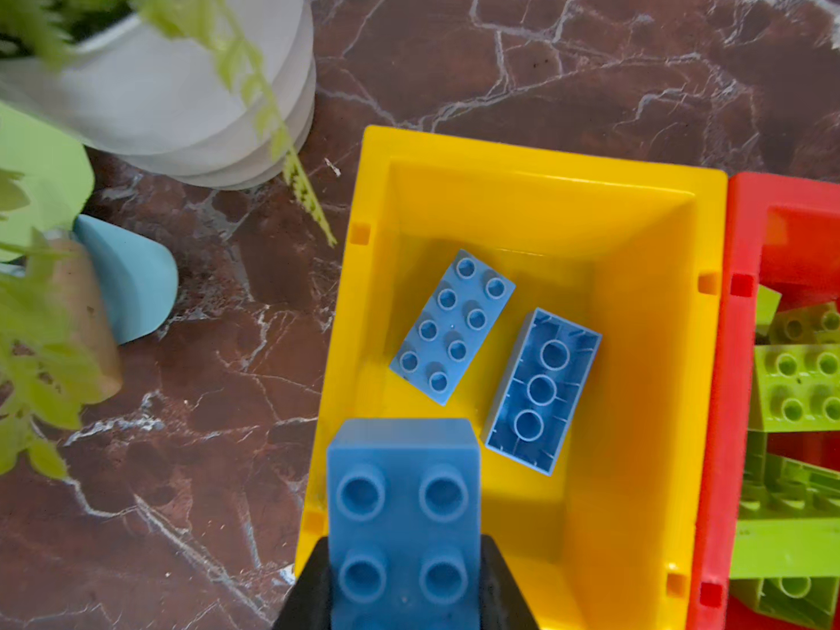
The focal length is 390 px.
Sweeping your gaze down the frame from its upper edge, which would you notice first, the blue brick at column 441, row 344 or the blue lego at column 403, row 467?
[a] the blue lego
[b] the blue brick
[b] the blue brick
When handing tools across in bottom-to-top image order, which of the blue brick at column 441, row 344 or the blue lego at column 403, row 467 passes over last?
[a] the blue brick
[b] the blue lego
[a] the blue brick
If a sensor reports each object's distance from the lens in meters, which reading would be lower, the blue brick at column 441, row 344 or the blue lego at column 403, row 467?
[a] the blue lego
[b] the blue brick
[a] the blue lego
